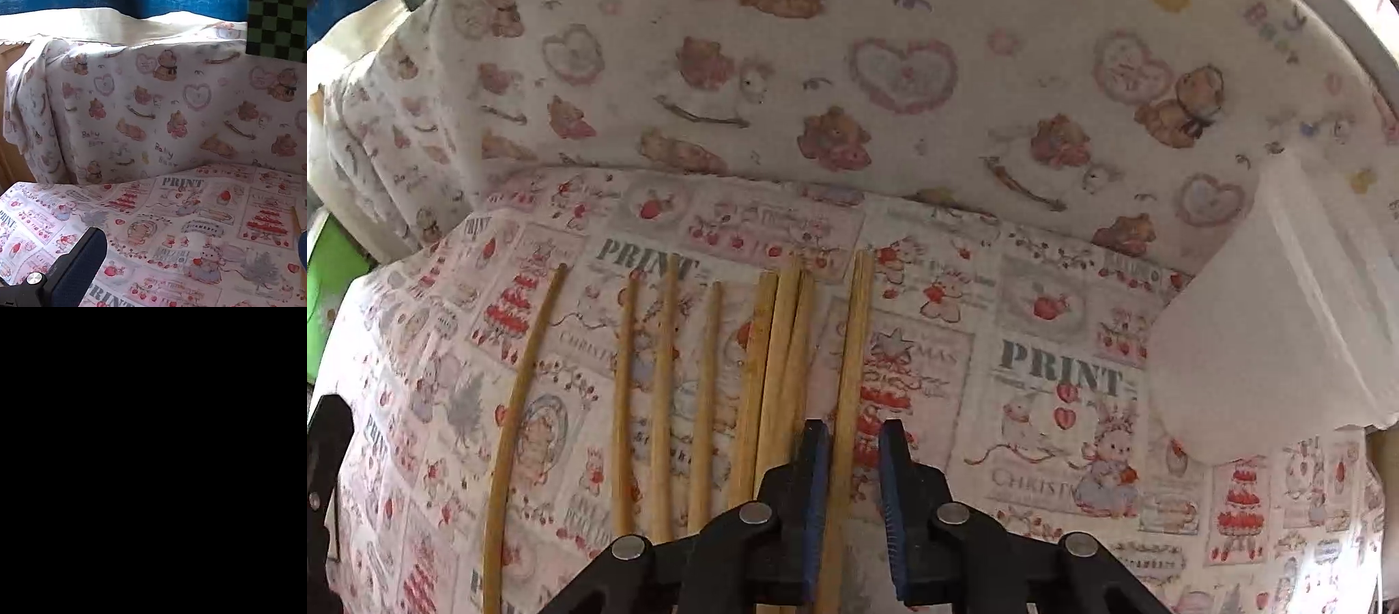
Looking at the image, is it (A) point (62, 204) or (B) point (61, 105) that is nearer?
(A) point (62, 204)

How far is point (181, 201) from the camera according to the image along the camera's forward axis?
0.254 meters

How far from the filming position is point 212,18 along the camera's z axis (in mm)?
250

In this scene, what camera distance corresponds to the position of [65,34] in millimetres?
265

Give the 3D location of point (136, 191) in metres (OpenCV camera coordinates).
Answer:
(-0.023, 0.049, 0.297)

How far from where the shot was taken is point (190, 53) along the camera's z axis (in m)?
0.228

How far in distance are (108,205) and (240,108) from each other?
0.639ft

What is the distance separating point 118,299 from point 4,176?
125.9cm

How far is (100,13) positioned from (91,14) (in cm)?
1.3

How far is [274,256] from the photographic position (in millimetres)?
158

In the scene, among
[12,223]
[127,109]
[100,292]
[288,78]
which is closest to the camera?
[100,292]

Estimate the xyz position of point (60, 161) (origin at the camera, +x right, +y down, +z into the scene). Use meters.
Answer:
(-0.178, 0.013, 0.407)

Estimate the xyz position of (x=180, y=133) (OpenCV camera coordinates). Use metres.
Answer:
(0.033, -0.024, 0.273)

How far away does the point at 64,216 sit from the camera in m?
0.243

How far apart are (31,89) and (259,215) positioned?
0.367m

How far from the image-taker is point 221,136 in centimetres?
26.0

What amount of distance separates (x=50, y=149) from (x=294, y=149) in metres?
0.383

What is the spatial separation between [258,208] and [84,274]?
0.187m

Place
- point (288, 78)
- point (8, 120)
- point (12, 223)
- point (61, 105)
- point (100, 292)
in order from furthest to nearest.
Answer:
point (8, 120), point (61, 105), point (12, 223), point (288, 78), point (100, 292)

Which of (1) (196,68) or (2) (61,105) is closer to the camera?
(1) (196,68)

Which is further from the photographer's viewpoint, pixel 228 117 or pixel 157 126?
pixel 157 126

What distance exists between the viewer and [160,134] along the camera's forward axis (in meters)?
0.295

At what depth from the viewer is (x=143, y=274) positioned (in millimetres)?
174
